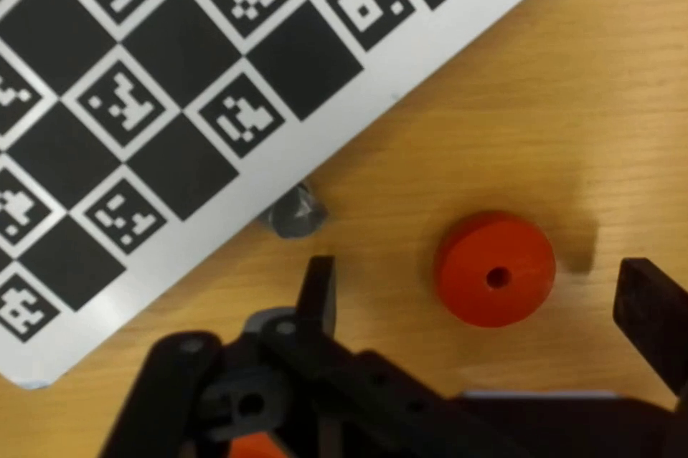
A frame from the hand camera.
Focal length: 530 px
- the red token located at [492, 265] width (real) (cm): 3.7
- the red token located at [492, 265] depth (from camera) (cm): 15.7
